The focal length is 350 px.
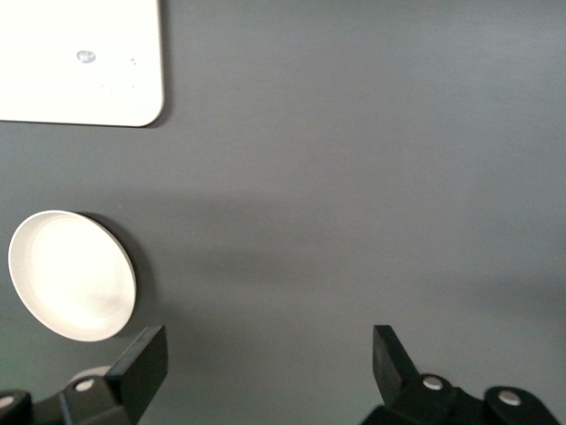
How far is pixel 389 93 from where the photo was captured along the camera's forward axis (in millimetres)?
372

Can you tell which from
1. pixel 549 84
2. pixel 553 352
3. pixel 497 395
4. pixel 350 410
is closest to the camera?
pixel 497 395

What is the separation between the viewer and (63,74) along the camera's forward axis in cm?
43.4

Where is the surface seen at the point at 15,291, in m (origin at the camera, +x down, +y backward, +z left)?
(0.124, -0.548, 0.418)

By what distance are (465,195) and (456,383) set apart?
0.250 metres

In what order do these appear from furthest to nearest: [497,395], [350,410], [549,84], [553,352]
[350,410] → [553,352] → [549,84] → [497,395]

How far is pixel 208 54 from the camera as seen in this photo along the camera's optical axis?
1.302 feet

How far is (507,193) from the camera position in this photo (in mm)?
377

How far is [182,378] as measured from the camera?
530mm

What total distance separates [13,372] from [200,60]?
23.91 inches

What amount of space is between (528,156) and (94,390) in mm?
422

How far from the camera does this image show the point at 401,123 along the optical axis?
378mm

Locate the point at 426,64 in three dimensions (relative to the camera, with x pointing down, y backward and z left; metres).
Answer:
(-0.152, -0.358, -0.148)

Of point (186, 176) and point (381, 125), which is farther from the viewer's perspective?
point (186, 176)

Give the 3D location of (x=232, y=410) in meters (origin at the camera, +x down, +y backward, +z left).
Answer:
(0.300, -0.529, 0.077)

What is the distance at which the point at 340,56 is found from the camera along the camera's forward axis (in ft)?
1.220

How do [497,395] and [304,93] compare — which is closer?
[497,395]

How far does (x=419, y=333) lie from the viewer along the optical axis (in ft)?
1.442

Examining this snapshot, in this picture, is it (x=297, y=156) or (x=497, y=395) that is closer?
(x=497, y=395)

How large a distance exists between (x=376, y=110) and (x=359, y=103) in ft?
0.065

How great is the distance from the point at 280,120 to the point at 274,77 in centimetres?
4.7

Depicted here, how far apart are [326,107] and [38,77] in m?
0.364

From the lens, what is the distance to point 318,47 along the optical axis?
0.373m
